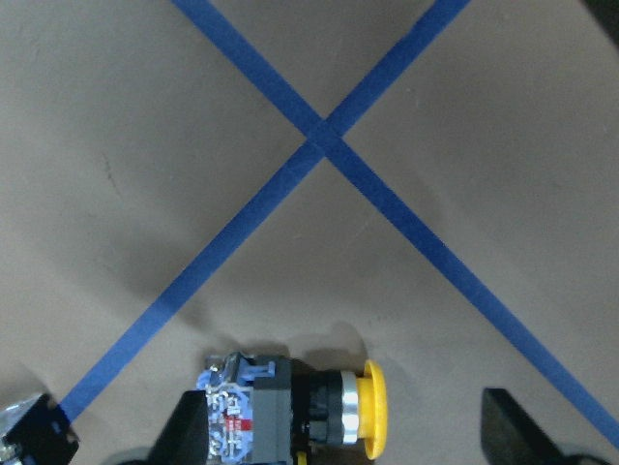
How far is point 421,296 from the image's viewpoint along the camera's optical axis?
202mm

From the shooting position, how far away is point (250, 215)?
187mm

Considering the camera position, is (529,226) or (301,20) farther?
(529,226)

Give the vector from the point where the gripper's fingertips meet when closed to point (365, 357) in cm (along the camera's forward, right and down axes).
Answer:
(4.5, 1.2, -0.1)

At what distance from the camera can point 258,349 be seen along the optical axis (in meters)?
0.200

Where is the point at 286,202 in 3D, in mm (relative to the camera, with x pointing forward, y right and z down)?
(187, -11, -12)

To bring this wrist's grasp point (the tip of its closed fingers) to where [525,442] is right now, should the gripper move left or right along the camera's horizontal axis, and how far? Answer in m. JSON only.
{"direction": "right", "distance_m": 0.043}

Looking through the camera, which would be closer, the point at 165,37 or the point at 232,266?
the point at 165,37

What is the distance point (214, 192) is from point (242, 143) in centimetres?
2.3

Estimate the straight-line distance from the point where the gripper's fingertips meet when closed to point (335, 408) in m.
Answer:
0.021

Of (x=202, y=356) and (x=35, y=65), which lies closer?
(x=35, y=65)

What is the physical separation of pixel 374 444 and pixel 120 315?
0.117 metres

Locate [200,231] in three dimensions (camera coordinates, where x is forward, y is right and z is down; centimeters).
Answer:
(18.6, -4.7, 0.0)

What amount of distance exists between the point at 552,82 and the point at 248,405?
182 millimetres

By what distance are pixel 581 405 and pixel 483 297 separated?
8.2 cm

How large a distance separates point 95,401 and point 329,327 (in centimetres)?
10.7

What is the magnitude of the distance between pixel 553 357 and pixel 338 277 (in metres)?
0.114

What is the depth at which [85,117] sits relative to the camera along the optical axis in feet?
0.566

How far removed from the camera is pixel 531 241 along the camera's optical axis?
20.2 cm

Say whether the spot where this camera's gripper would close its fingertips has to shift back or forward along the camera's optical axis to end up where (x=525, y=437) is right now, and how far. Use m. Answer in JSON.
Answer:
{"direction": "back", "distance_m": 0.045}

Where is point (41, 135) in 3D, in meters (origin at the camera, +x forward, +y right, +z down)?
(0.172, -0.105, -0.037)

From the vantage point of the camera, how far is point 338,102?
0.181 m

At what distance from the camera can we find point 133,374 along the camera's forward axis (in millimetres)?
195

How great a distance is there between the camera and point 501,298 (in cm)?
20.6

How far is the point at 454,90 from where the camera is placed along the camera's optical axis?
18.5 cm
